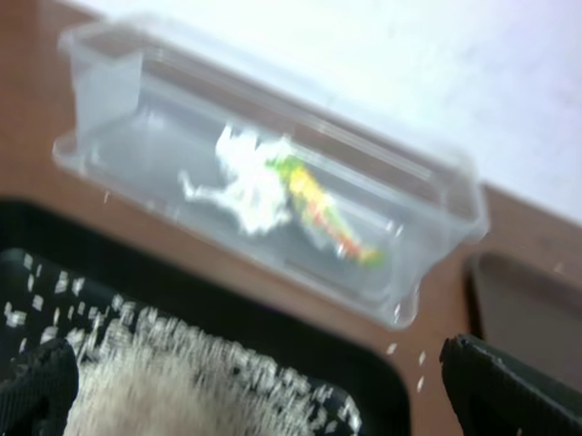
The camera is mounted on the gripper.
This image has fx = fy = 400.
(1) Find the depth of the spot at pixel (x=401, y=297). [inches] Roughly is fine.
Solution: 13 in
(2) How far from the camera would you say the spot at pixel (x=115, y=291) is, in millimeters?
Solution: 244 mm
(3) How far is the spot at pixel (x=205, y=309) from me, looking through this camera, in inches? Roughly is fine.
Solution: 9 in
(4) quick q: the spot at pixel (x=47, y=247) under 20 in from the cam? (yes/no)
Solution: yes
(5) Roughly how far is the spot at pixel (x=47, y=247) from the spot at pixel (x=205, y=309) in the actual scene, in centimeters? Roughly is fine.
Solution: 11 cm
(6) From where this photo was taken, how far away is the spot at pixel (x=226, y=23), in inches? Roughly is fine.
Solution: 21 in
